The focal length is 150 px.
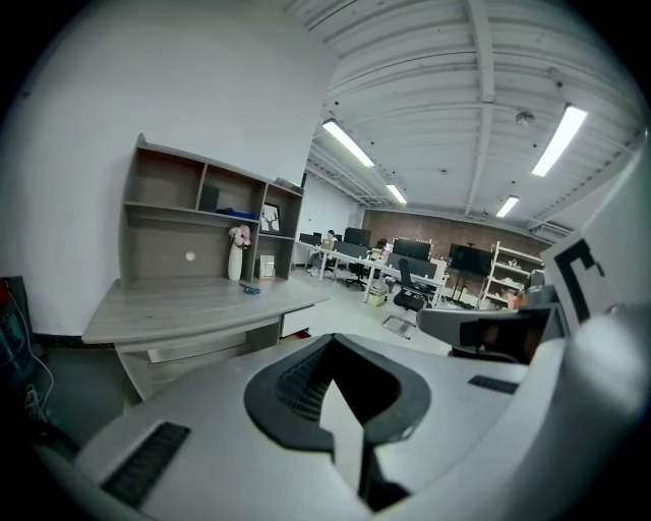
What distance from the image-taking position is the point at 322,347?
0.296 ft

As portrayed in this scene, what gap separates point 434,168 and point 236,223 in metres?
3.518

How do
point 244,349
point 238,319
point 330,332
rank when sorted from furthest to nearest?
point 330,332
point 244,349
point 238,319

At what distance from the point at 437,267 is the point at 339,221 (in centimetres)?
370.9

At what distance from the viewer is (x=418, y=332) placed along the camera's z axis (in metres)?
1.933

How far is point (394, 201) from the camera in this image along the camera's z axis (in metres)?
4.862

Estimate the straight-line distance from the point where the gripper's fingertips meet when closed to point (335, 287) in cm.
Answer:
329.8

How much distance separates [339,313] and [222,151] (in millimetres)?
2186

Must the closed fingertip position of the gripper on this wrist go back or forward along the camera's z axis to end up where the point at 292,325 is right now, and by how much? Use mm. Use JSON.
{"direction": "forward", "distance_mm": 582}

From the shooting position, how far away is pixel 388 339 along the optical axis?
169.5cm

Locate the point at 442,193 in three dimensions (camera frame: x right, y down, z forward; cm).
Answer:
(300.6, -173.2, 330.4)

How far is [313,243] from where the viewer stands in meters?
3.776

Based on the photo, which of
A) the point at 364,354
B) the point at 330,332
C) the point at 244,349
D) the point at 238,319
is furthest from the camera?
the point at 330,332

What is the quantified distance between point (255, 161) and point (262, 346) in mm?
1062

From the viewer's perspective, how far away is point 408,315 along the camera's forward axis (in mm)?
2460

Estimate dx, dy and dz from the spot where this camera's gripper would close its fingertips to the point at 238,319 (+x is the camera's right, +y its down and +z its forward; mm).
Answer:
(-319, 153, 360)

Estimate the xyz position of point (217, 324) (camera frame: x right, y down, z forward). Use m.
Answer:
(-0.354, 0.206, 0.407)

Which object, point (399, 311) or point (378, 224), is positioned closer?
point (399, 311)

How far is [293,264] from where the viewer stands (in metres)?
4.185

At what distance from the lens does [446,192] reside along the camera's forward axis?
319.6cm

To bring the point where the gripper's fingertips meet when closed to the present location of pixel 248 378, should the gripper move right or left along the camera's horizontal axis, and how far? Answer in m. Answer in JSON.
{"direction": "left", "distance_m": 0.042}

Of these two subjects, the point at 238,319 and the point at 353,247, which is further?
the point at 353,247

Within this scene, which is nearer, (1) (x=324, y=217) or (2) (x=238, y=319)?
(2) (x=238, y=319)

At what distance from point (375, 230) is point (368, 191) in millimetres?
1507

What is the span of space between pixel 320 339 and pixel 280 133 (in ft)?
3.744

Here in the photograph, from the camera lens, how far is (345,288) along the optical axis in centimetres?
341.2

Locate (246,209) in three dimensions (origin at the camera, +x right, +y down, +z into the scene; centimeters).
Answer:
(-46.5, -29.0, 79.4)
